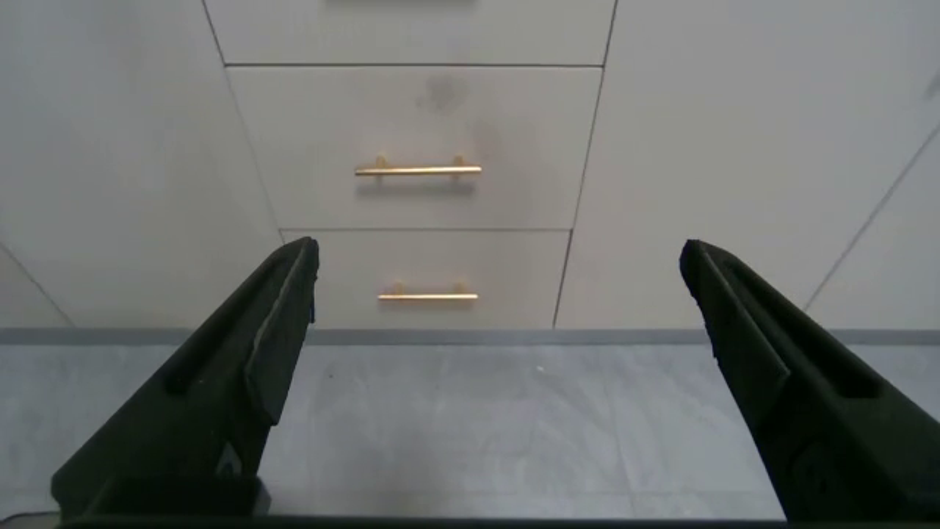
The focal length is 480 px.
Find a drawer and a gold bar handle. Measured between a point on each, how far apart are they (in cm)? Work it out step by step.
Drawer: at (334, 118), depth ~ 56.2 cm
Gold bar handle: at (379, 169), depth ~ 60.3 cm
Offset across the image ~ 7.0 cm
Depth offset = 60.3 - 56.2 = 4.1 cm
Total distance = sqrt(offset across the image**2 + depth offset**2) = sqrt(7.0**2 + 4.1**2) = 8.1 cm
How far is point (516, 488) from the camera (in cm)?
68.9
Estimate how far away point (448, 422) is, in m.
0.75
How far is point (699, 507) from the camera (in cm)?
68.4
